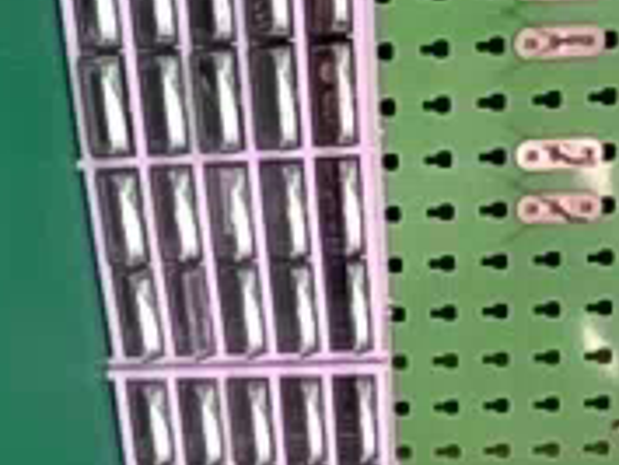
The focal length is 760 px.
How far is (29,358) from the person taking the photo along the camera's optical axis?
512 mm

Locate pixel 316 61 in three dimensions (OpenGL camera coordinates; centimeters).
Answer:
(0.6, 12.3, -54.9)

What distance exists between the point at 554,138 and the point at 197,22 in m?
0.33

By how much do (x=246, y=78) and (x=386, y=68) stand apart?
18.2 centimetres

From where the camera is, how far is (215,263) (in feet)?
1.93

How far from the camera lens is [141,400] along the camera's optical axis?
2.045 feet

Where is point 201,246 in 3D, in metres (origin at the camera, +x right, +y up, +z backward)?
(-0.082, -0.011, -0.587)

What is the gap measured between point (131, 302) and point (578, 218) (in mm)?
403

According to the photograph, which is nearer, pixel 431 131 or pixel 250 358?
pixel 250 358

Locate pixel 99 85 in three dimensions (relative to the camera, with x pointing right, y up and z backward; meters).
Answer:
(-0.152, 0.107, -0.568)

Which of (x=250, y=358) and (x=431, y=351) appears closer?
(x=250, y=358)

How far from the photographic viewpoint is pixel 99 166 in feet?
1.91

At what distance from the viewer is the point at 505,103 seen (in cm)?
68.2

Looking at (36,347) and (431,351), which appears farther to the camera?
(431,351)

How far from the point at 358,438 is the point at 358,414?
21mm

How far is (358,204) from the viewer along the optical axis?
56.4 centimetres

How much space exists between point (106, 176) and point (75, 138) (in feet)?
0.12

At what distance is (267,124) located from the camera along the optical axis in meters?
0.56

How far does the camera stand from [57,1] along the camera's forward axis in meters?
0.56

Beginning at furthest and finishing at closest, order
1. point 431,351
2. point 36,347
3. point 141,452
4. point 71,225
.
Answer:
point 431,351 > point 141,452 > point 71,225 > point 36,347

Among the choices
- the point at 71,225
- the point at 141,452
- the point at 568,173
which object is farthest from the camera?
the point at 568,173

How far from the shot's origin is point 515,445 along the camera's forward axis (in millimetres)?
746

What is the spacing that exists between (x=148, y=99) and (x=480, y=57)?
29.6 cm
